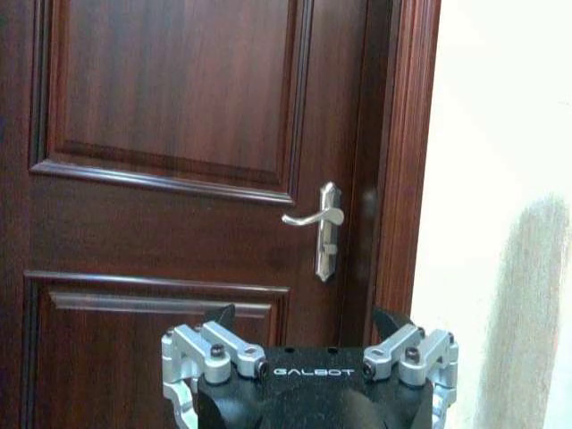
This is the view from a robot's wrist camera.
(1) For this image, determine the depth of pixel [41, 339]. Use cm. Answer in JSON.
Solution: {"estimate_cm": 49.9}
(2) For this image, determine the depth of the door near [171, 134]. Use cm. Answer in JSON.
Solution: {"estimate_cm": 52.3}
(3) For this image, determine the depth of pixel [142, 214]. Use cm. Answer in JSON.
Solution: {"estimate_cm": 51.7}
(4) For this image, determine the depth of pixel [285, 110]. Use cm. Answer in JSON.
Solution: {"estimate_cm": 56.8}
